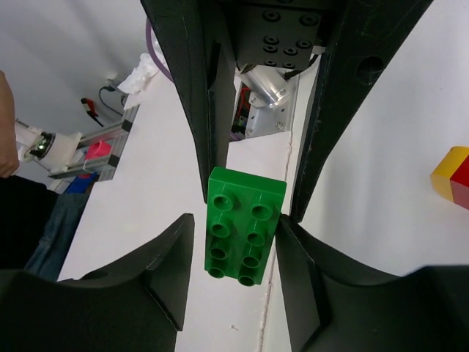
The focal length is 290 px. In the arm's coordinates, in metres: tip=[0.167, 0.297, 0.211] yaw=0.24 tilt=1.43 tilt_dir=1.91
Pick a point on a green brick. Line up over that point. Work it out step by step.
Green brick: at (245, 202)
Spot straight below the gripper: (357, 286)
Gap right in the picture ≈ 0.023 m (measured parallel to the ground, though from here the point appears left of the landing spot)
Gap up in the picture ≈ -0.004 m
Picture right, in the arm's axes = (cos(yaw), sin(yaw)) = (cos(0.24), sin(0.24)) = (0.971, 0.238)
Picture up, in the arm's axes = (-sin(yaw), cos(yaw)) = (-0.238, 0.971)
Move = gap right * picture right + gap up * picture up = 0.023 * (0.971, 0.238) + (-0.004) * (-0.238, 0.971) = (0.023, 0.002) m
New position = tip + move = (0.167, 0.297) + (0.023, 0.002) = (0.190, 0.299) m
Distance to move = sqrt(0.023^2 + 0.002^2) = 0.023 m
Already lined up (within 0.02 m)? 0.023 >= 0.02, so no
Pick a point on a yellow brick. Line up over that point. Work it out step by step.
Yellow brick: at (456, 155)
Spot straight below the gripper: (357, 286)
Gap right in the picture ≈ 0.121 m
Gap up in the picture ≈ 0.085 m
Picture right, in the arm's axes = (cos(yaw), sin(yaw)) = (cos(0.24), sin(0.24)) = (0.971, 0.238)
Picture up, in the arm's axes = (-sin(yaw), cos(yaw)) = (-0.238, 0.971)
Move = gap right * picture right + gap up * picture up = 0.121 * (0.971, 0.238) + 0.085 * (-0.238, 0.971) = (0.097, 0.111) m
New position = tip + move = (0.167, 0.297) + (0.097, 0.111) = (0.264, 0.408) m
Distance to move = sqrt(0.097^2 + 0.111^2) = 0.147 m
Already lined up (within 0.02 m)? 0.147 >= 0.02, so no
